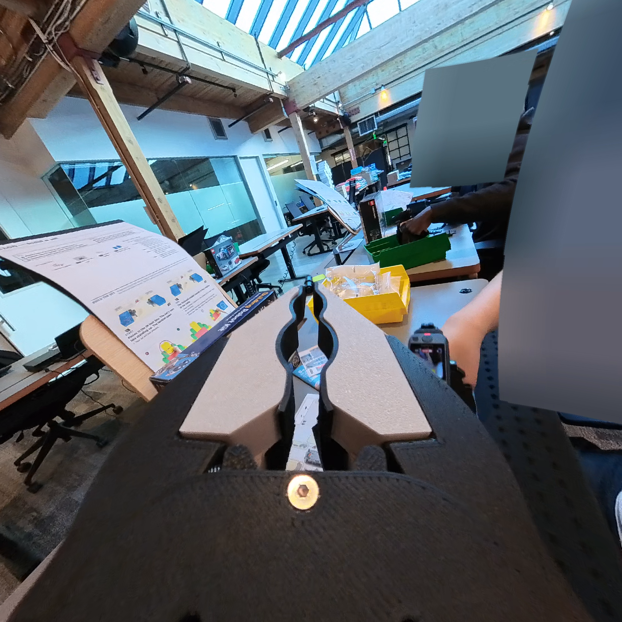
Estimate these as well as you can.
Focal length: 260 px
(1) How much is the distance from the green bin located at (410, 250) to the tilted instruction board located at (117, 279) in centimetres?
Solution: about 91.3 cm
(2) Is the green bin located at (410, 250) nearer the camera than the spot at pixel (163, 440) is?
Solution: no
(3) Which has the lower depth value, the tilted instruction board located at (117, 279) or the spot at pixel (594, 541)?
Solution: the spot at pixel (594, 541)
